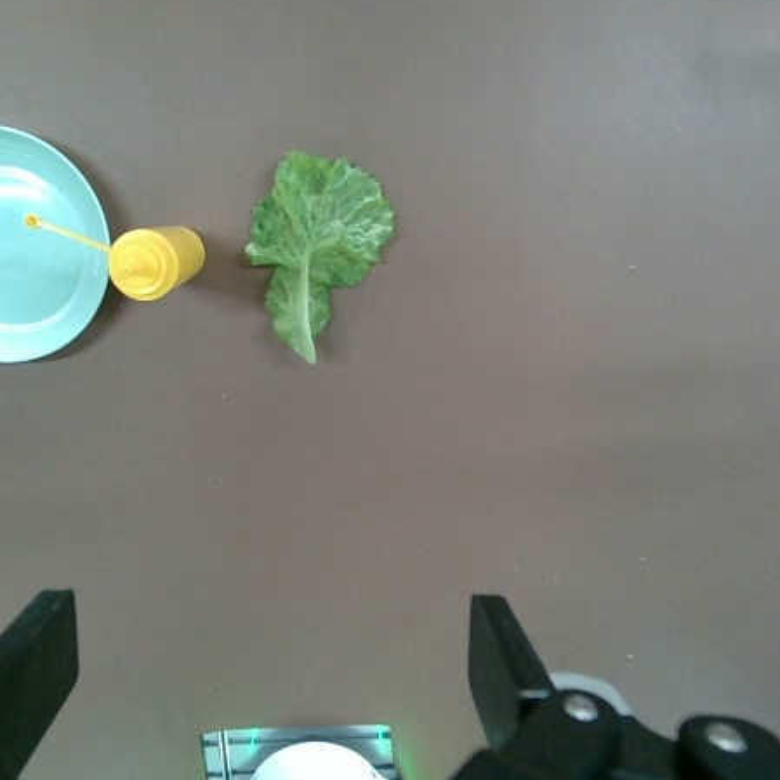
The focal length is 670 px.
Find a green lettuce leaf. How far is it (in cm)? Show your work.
Position in the image: (322, 228)
Endpoints: (268, 307), (358, 168)
Size in the image = sqrt((358 - 268)^2 + (307 - 168)^2) = 166 px
Real size ≈ 14.0 cm
Distance from the camera = focal length * real size / size in the image = 670 * 14.0 / 166 = 56.5 cm
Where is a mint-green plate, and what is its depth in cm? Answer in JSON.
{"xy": [0, 289], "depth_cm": 59.5}
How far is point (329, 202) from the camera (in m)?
0.568
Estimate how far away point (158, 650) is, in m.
0.678
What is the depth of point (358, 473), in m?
0.633
